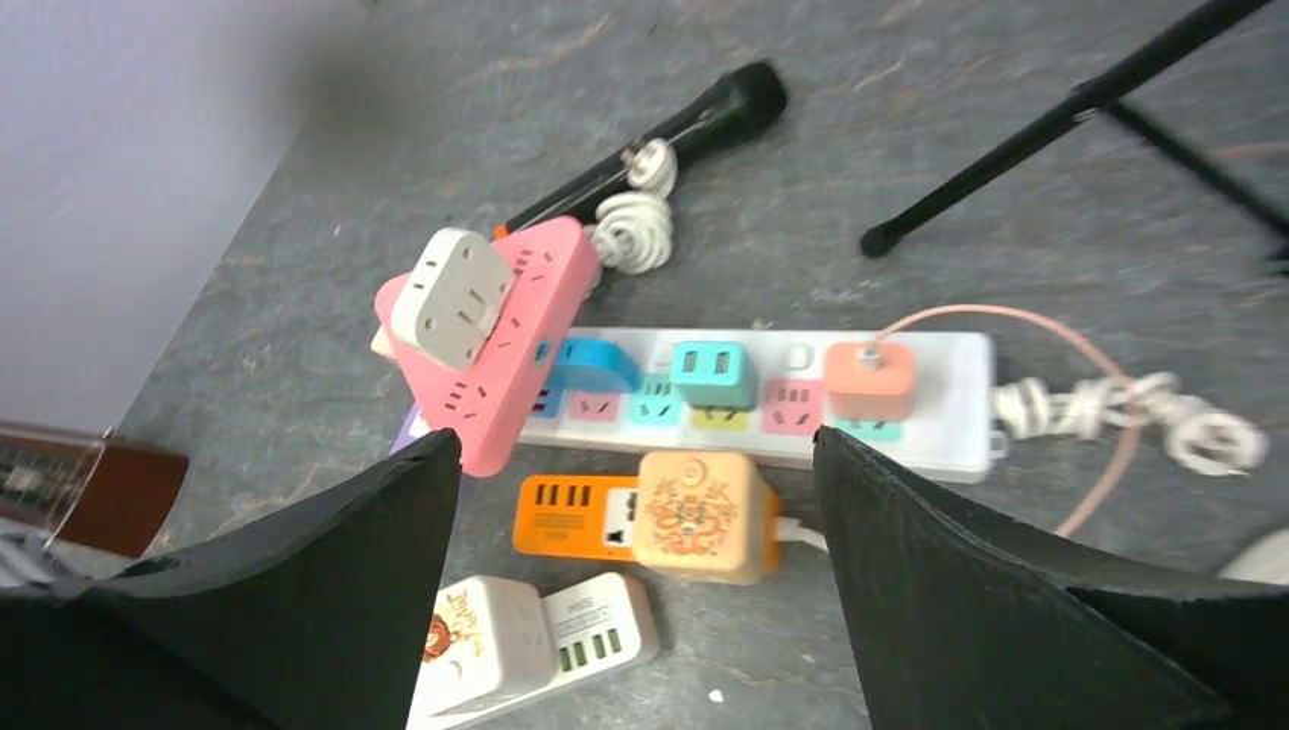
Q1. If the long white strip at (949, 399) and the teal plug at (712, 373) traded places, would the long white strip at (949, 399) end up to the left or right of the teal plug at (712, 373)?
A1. Left

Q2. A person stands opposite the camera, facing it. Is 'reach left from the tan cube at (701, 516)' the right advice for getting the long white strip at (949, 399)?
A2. Yes

